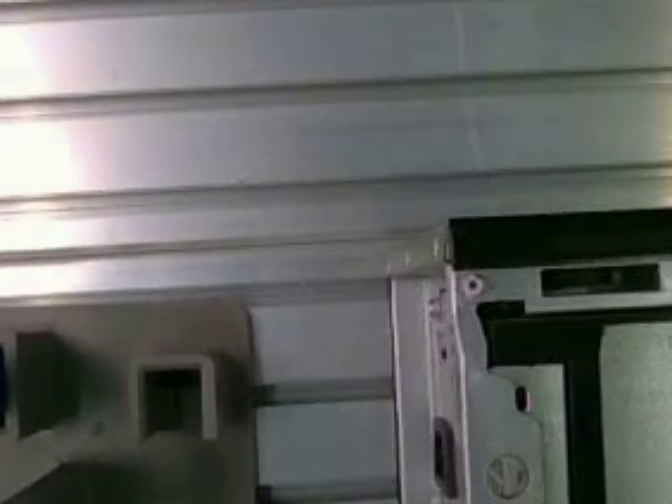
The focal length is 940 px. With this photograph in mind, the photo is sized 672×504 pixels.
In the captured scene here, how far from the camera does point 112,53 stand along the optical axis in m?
0.378

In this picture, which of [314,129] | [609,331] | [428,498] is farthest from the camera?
[314,129]

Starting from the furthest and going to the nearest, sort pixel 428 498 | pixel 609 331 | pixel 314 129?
1. pixel 314 129
2. pixel 428 498
3. pixel 609 331

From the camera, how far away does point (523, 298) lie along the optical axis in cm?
20.8

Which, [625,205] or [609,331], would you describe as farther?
[625,205]

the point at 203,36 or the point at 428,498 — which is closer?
the point at 428,498

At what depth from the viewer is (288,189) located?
377 millimetres

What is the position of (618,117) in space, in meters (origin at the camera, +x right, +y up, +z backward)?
(0.115, 0.054, -0.381)

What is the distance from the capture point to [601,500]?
8.07 inches

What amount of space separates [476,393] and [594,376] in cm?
2.7

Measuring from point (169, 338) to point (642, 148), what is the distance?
204mm

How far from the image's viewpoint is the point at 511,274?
209 millimetres

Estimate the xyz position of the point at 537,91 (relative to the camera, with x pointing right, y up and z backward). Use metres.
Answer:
(0.082, 0.065, -0.381)

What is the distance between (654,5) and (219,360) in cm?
22.7

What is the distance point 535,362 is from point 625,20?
22.7cm

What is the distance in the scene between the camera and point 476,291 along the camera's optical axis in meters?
0.208

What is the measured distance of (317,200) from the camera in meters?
0.377

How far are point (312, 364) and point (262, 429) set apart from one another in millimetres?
32

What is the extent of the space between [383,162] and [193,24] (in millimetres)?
94

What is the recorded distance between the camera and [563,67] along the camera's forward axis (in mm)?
382

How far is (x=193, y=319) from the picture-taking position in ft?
1.208

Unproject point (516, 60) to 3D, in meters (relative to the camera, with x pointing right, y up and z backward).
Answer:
(0.073, 0.077, -0.382)

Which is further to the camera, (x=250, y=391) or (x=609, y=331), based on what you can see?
(x=250, y=391)
